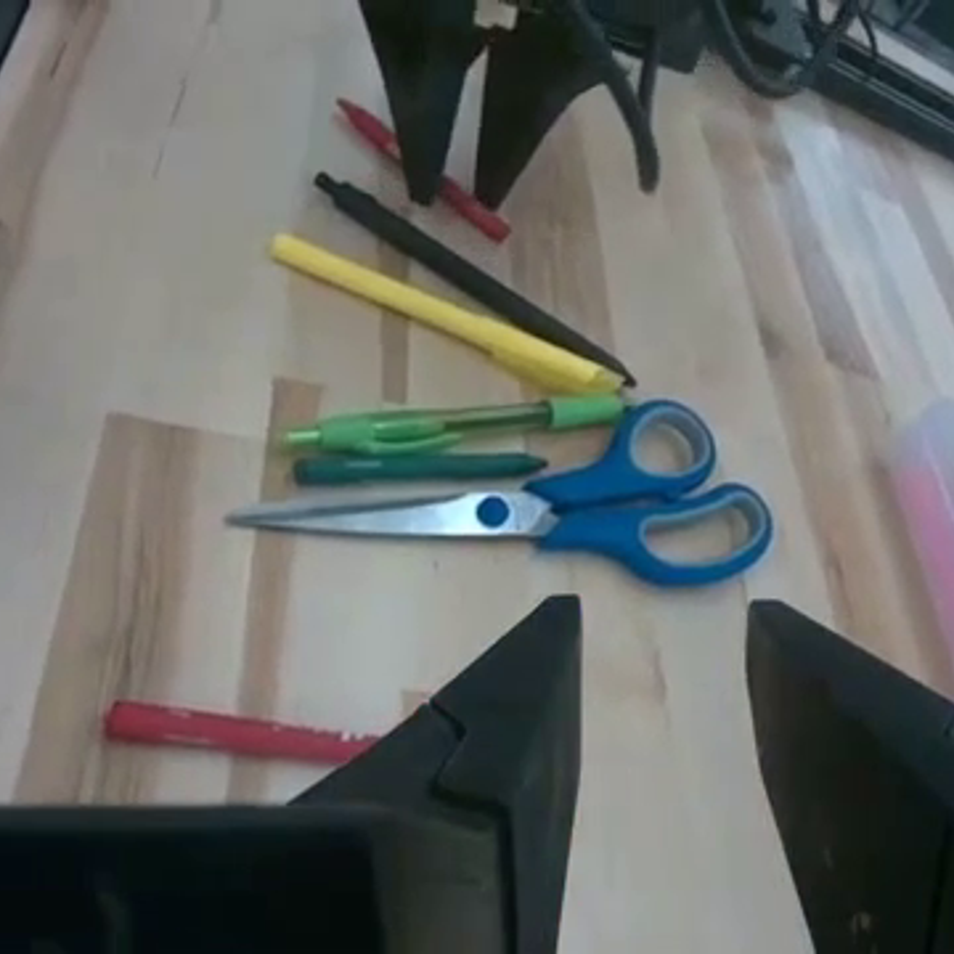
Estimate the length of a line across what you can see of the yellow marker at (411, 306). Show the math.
Real size: about 13.1 cm
Edges: (272, 246), (608, 392)
Apparent size = sqrt((608 - 272)^2 + (392 - 246)^2) = 366 px
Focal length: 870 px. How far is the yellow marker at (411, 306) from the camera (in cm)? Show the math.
Distance from the camera = focal length * real size / apparent size = 870 * 13.1 / 366 = 31.1 cm
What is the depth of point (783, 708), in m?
0.090
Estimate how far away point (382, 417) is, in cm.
27.7
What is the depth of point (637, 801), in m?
0.258
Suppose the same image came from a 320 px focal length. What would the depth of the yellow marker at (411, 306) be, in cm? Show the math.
Distance from the camera = focal length * real size / apparent size = 320 * 13.1 / 366 = 11.5 cm
